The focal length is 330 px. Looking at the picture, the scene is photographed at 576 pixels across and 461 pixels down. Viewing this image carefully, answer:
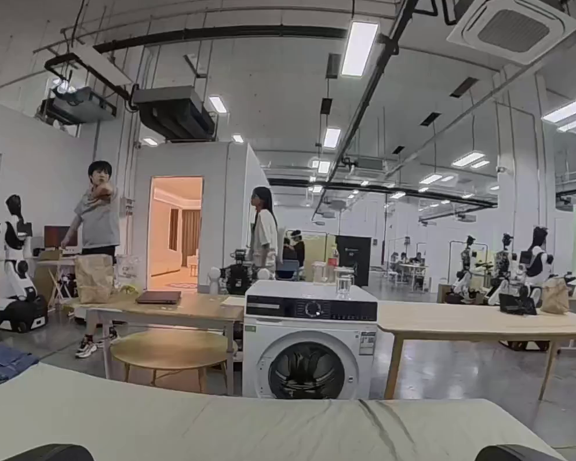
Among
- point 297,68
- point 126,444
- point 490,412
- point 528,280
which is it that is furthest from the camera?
point 297,68

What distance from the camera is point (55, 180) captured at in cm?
491.5

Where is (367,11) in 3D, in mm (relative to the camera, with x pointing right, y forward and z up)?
(1028, 3724, 2921)

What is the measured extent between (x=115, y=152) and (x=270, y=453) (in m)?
6.379

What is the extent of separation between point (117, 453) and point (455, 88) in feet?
28.552

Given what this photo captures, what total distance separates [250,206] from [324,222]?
1.941 m

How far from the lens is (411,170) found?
817.9 centimetres

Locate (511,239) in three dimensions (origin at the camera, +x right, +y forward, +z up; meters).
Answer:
(3.699, 4.674, -0.014)

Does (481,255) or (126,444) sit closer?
(126,444)

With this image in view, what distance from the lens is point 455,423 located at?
2.495 ft

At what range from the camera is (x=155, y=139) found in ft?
21.775

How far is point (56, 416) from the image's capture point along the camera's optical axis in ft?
2.089

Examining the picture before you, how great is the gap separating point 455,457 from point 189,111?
571.8 cm

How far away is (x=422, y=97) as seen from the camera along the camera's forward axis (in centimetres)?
768.5

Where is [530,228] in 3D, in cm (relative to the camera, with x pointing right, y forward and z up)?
(462.7, 524.8, 22.3)

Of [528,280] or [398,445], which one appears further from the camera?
[528,280]

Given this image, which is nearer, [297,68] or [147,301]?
[147,301]

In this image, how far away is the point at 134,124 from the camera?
615.0cm

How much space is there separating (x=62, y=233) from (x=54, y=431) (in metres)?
5.215

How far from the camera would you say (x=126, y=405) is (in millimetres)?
788

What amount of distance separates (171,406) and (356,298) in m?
0.882

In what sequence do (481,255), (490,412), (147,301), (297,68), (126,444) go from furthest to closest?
(297,68), (481,255), (147,301), (490,412), (126,444)

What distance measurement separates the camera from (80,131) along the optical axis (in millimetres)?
5653
